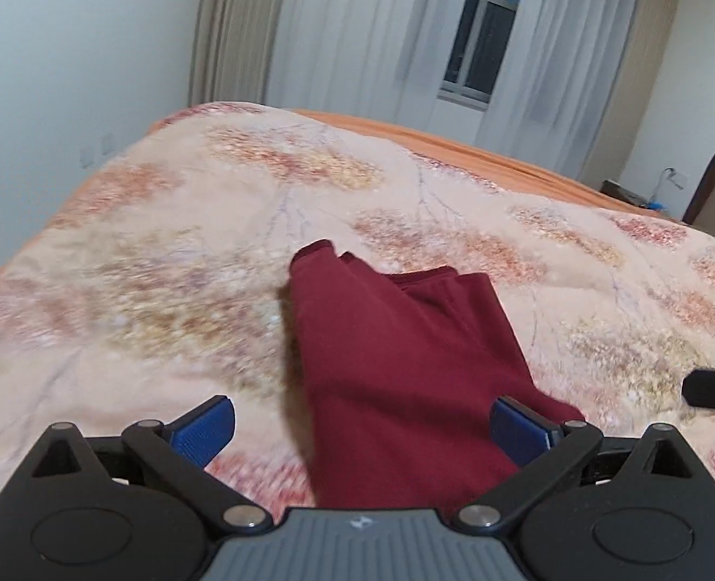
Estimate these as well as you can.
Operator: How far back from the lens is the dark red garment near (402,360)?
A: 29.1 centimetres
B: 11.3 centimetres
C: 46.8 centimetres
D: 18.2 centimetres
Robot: A
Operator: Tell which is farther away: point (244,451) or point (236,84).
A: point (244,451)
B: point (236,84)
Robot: B
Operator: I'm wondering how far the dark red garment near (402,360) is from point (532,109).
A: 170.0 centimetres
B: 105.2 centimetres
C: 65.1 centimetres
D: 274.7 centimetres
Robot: D
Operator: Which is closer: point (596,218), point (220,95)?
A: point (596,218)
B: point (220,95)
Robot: A
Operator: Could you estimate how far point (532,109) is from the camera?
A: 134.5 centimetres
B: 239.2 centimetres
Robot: B
